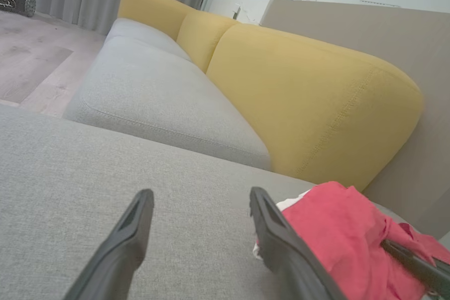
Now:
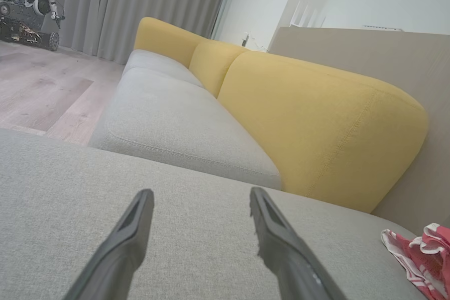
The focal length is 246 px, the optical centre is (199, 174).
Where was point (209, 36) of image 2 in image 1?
[198, 6]
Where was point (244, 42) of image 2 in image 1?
[235, 14]
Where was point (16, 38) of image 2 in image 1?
out of view
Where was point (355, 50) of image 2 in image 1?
[351, 26]
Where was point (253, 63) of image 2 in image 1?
[244, 36]
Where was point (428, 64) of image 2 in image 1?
[426, 43]
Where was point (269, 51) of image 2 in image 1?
[261, 24]
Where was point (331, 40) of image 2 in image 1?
[326, 15]
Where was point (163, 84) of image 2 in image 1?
[148, 55]
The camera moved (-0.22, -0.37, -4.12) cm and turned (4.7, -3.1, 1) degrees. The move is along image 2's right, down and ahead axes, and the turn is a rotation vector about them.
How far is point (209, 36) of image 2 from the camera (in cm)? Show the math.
Same point in image 1: (198, 6)
Lens distortion: small
Corrected for the turn = (198, 6) rotated by (-4.7, 3.1, -1) degrees = (208, 34)
Disparity in y = 34 − 36 = -2 px, too small to triangulate
Depth ≈ 341.0 cm
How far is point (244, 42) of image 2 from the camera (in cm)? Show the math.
Same point in image 1: (235, 14)
Lens distortion: small
Corrected for the turn = (235, 14) rotated by (-4.7, 3.1, -1) degrees = (244, 39)
Disparity in y = 39 − 42 = -3 px, too small to triangulate
Depth ≈ 220.0 cm
